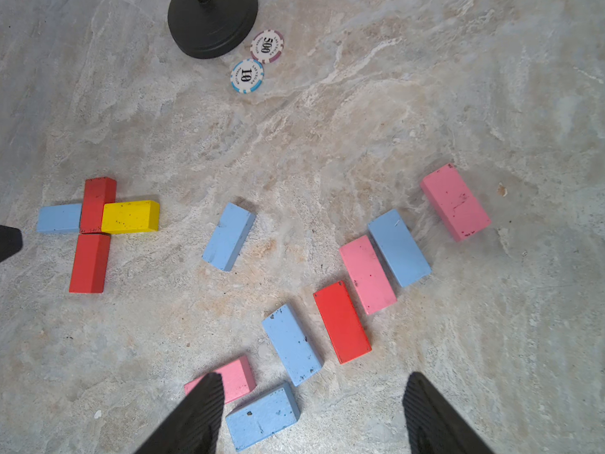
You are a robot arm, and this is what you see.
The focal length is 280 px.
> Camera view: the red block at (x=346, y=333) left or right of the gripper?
Right.
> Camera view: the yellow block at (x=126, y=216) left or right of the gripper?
Left.
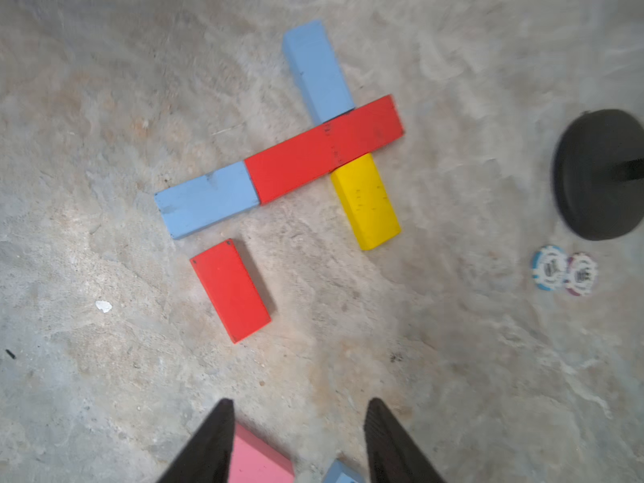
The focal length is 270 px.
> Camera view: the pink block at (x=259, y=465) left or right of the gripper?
Left.
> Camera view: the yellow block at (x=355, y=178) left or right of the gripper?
Right.
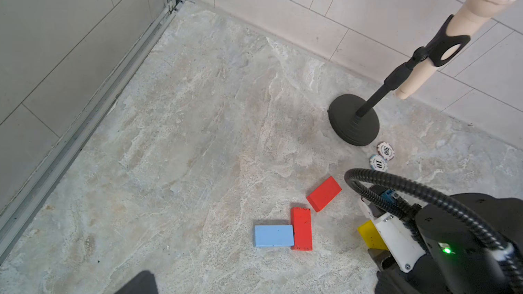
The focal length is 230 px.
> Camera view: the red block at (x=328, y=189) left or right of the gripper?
Right.
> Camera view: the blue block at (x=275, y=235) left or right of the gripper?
Right.
